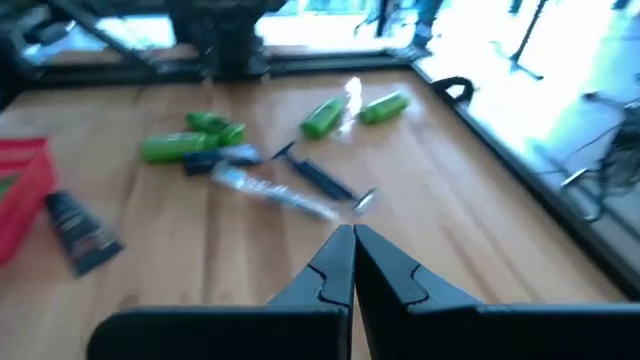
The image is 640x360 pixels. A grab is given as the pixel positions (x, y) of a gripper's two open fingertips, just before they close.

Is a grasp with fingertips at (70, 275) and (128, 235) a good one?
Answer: No

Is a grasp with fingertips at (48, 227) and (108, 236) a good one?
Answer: No

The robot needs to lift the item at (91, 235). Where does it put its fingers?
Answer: [[47, 249], [105, 214]]

